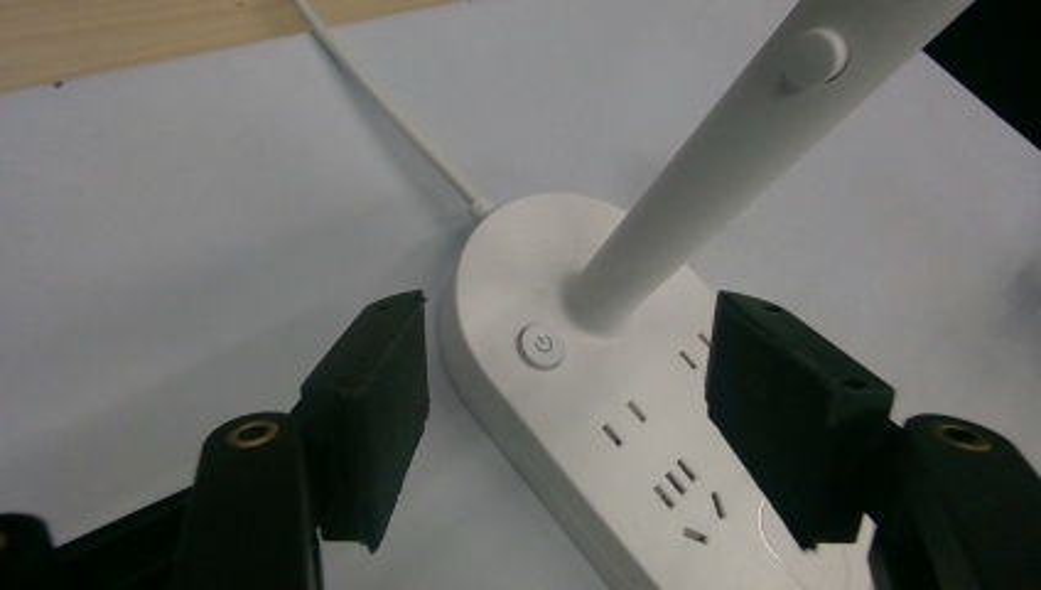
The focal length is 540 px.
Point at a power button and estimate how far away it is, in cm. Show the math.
Pixel: (543, 347)
Endpoints: (524, 330), (559, 364)
Apparent size = √((559 − 524)² + (364 − 330)²) = 49 px
True size ≈ 1.6 cm
Distance = focal length × true size / apparent size = 540 × 1.6 / 49 = 17.6 cm
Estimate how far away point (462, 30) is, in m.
0.282
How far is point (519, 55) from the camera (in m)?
0.287
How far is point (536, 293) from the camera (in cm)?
18.3
